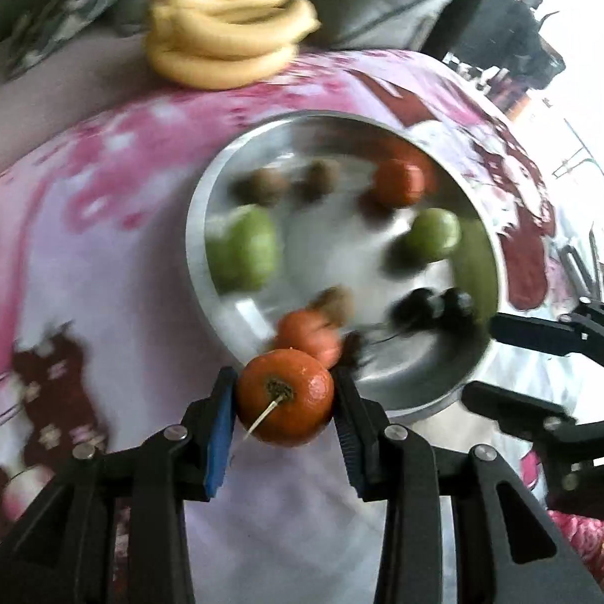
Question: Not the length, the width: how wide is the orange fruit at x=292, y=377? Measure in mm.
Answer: That'd be about 33mm.

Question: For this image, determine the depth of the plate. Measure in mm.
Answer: It's about 208mm away.

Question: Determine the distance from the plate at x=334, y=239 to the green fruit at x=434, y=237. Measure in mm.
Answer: Around 71mm.

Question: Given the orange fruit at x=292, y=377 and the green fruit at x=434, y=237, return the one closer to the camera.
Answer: The orange fruit is nearer the lens.

